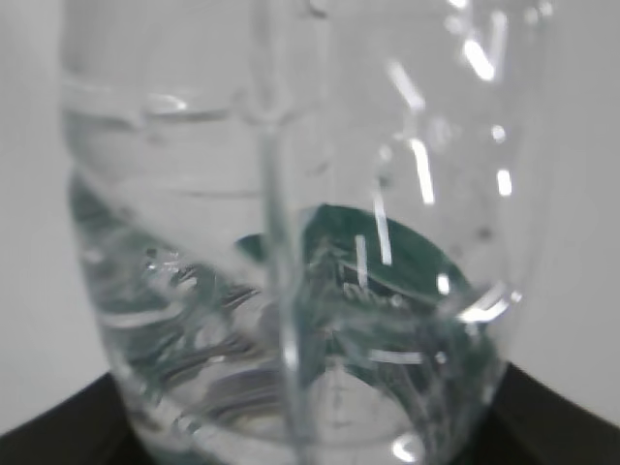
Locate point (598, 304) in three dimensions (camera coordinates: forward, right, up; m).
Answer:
(0.228, 0.136, -0.043)

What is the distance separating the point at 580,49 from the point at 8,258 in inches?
13.24

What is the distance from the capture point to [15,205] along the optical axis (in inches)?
11.07

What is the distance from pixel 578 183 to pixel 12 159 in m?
0.313

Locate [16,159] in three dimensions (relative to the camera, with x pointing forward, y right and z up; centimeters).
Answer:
(28.0, -17.3, 3.2)

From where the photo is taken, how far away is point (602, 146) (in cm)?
23.1

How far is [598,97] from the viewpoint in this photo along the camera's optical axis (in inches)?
9.21

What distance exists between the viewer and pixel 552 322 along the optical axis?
0.246 meters

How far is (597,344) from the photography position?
0.229m

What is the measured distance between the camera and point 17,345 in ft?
0.939

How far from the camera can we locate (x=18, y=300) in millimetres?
285

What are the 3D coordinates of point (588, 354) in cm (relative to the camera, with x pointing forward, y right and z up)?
(23.2, 13.4, -6.7)

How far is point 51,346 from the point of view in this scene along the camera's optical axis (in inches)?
11.27

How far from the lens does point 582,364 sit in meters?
0.234
